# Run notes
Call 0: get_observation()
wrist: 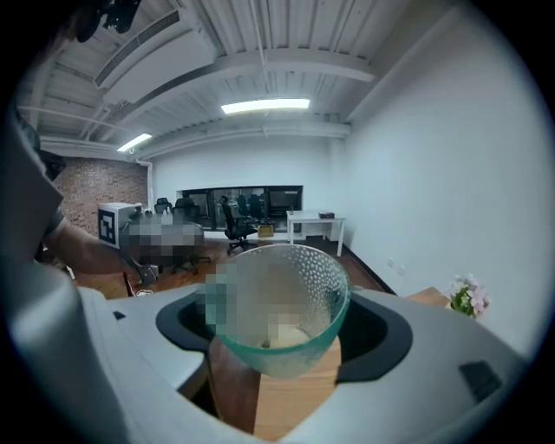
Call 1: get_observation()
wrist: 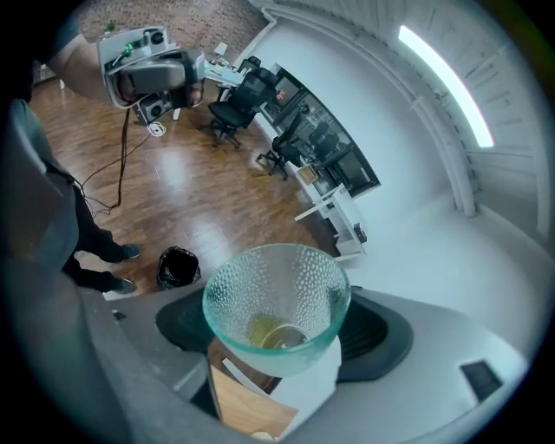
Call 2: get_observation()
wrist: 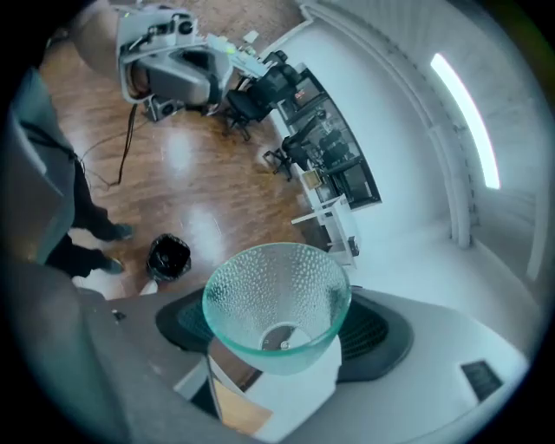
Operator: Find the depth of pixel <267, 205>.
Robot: About 1.74 m.
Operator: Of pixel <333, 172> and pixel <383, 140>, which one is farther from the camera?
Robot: Pixel <333, 172>.
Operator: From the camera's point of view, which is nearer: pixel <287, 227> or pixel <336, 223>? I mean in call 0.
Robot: Pixel <336, 223>.
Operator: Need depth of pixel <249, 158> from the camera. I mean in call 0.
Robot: About 2.85 m.
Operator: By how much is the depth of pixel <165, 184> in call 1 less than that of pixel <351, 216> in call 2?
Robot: 1.18 m.
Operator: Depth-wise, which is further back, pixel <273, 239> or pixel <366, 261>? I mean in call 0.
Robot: Pixel <273, 239>.
